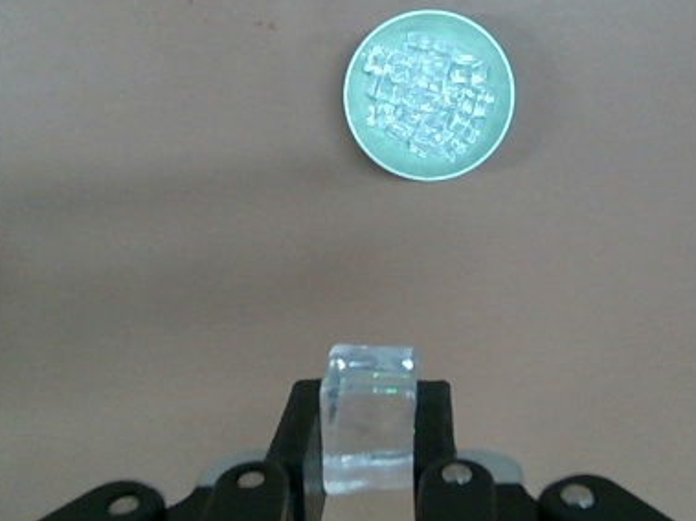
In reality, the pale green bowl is 13.7 cm wide.
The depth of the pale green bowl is 57.0 cm.
